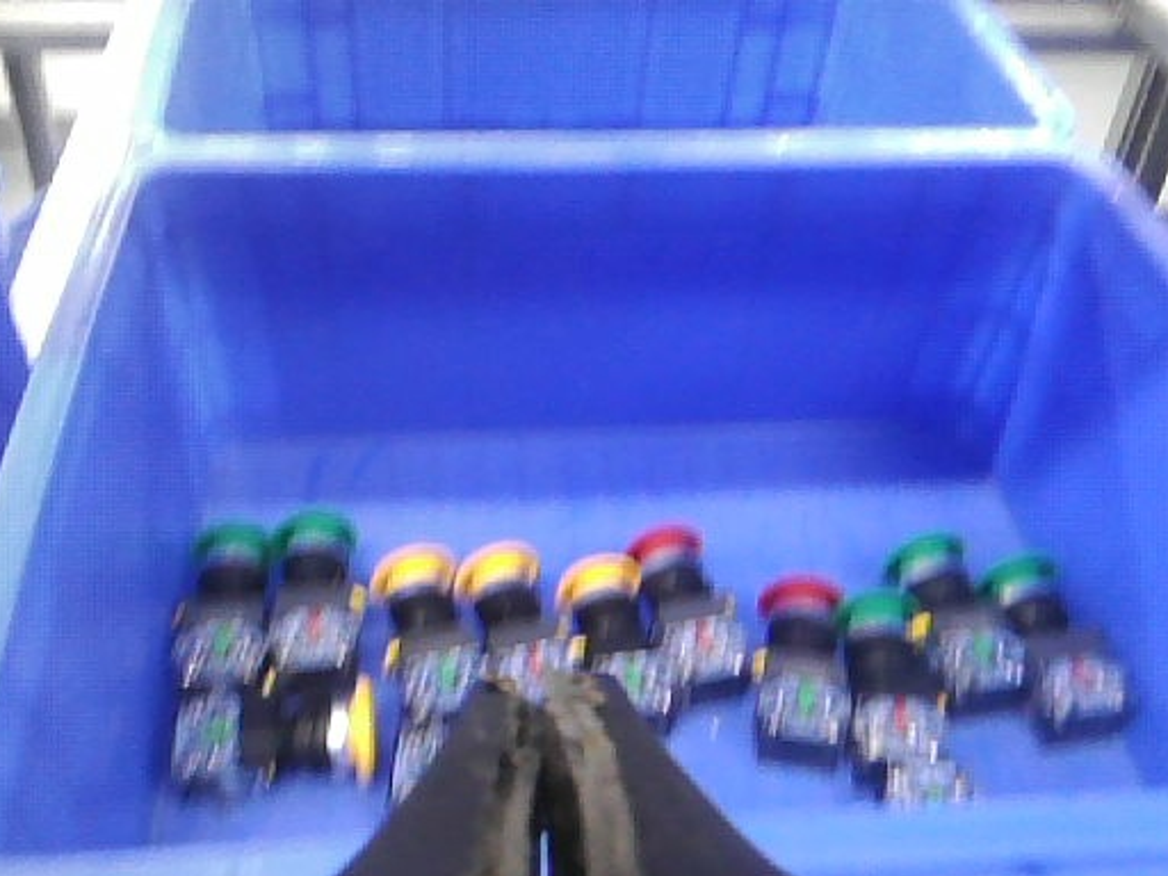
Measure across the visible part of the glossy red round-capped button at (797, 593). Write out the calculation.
Actual size ~ 3.4 cm
Opposite edges: (759, 599), (838, 588)
Size in pixels = sqrt((838 - 759)**2 + (599 - 588)**2) = 80 px
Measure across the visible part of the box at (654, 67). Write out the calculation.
Actual size ~ 42.4 cm
Opposite edges: (149, 65), (1037, 69)
Size in pixels = sqrt((1037 - 149)**2 + (69 - 65)**2) = 888 px
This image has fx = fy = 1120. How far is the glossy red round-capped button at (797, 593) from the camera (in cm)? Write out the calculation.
Depth = focal length * actual size / size in pixels = 1120 * 3.4 / 80 = 47.6 cm
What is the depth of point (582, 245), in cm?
50.3
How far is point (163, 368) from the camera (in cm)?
47.7
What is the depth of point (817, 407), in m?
0.589
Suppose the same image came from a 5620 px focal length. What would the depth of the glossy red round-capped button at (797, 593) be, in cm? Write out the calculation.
Depth = focal length * actual size / size in pixels = 5620 * 3.4 / 80 = 238.8 cm
